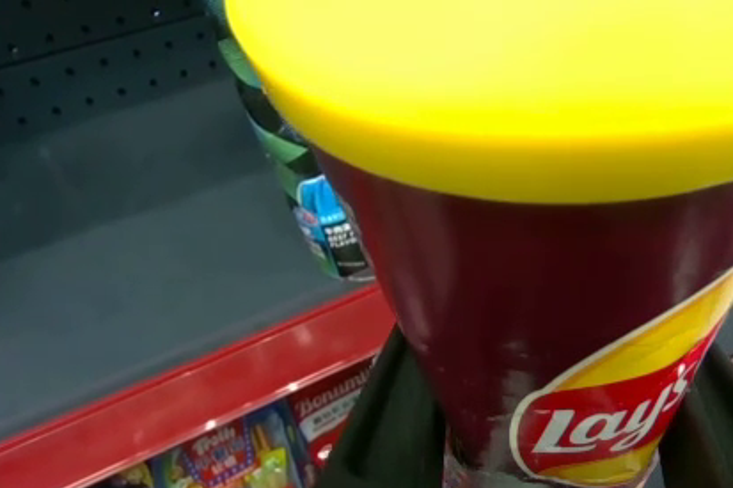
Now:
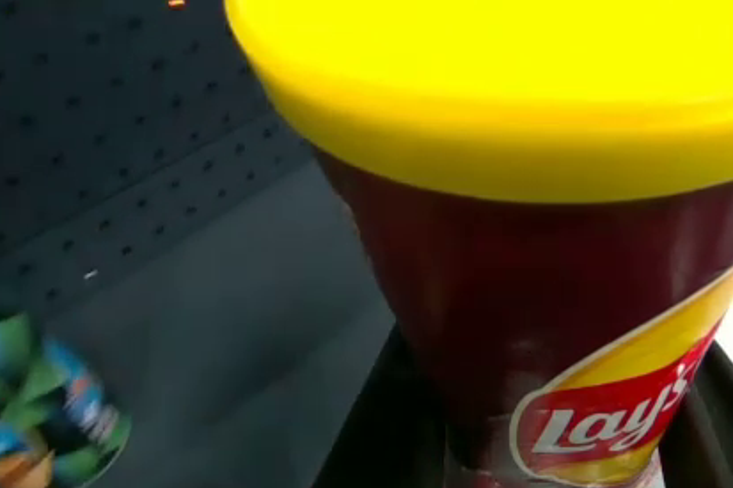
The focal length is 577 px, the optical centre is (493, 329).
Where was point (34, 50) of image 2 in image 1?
out of view
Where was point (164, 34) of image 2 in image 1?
out of view
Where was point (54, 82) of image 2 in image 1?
out of view
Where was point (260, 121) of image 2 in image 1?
out of view
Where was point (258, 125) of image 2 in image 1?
out of view
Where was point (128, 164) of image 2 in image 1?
out of view
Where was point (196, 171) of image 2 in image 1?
out of view
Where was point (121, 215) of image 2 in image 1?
out of view
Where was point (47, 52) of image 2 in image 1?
out of view
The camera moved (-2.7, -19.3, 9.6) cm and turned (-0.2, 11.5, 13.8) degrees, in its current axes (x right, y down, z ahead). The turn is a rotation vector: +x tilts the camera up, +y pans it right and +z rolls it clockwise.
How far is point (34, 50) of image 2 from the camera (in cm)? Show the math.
Match in image 1: out of view, so can't triangulate
Estimated depth: about 30.2 cm
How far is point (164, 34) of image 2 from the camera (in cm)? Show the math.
Match in image 1: out of view, so can't triangulate
Estimated depth: about 34.0 cm
